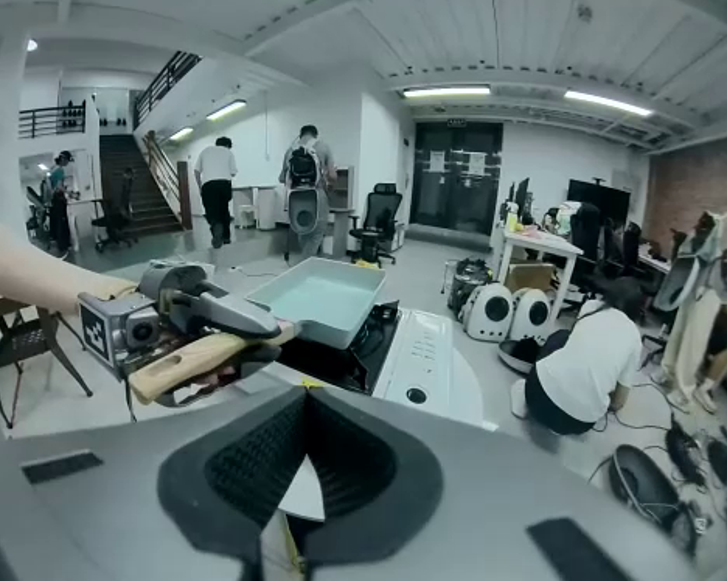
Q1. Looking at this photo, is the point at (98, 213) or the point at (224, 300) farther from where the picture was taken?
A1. The point at (98, 213) is the farther one.

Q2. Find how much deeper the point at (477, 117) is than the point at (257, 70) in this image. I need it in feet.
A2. The point at (477, 117) is farther by 4.8 ft.

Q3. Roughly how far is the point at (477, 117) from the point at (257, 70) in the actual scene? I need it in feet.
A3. Somewhere around 12.5 ft.

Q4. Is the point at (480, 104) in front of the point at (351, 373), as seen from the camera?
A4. nope

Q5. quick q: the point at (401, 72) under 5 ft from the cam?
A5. nope

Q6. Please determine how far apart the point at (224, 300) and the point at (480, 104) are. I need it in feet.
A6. I get 16.4 ft.

